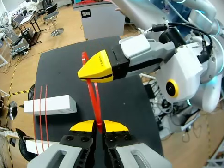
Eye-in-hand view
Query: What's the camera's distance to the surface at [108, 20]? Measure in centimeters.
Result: 147.7 cm
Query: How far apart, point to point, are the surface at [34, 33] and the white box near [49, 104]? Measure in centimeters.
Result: 288.8 cm
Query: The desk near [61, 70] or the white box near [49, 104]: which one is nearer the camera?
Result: the white box
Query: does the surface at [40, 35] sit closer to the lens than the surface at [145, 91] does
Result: nope
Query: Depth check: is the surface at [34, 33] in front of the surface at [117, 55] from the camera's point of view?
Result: nope
